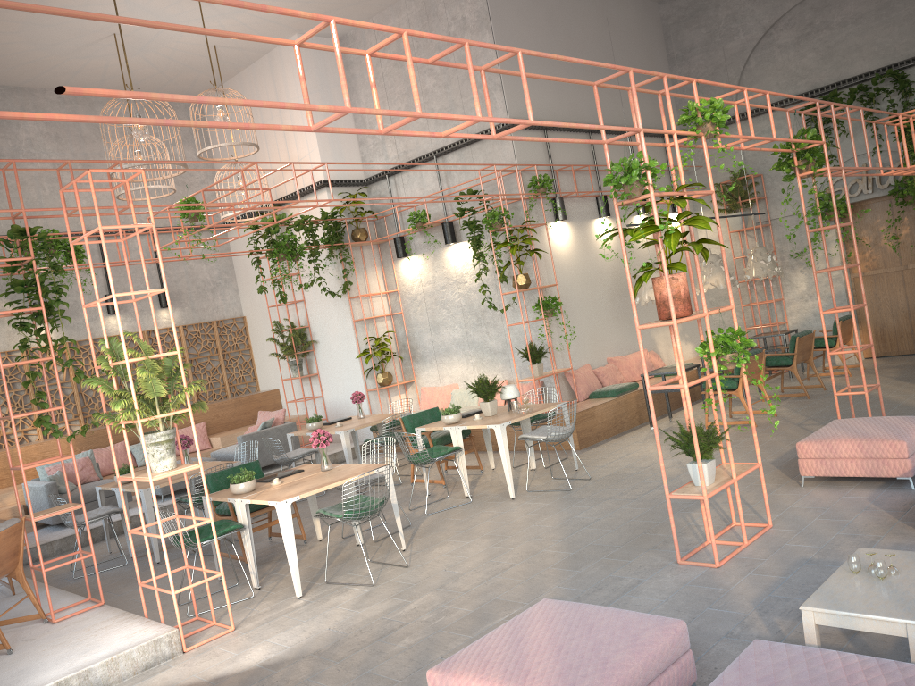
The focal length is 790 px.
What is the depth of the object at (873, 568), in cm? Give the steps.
Endpoints: (847, 564), (898, 569)
Real span: about 25.2 cm
Span in the image = sqrt((898 - 847)^2 + (569 - 564)^2) = 51 px
Distance = focal length * real span / span in the image = 790 * 25.2 / 51 = 390.4 cm
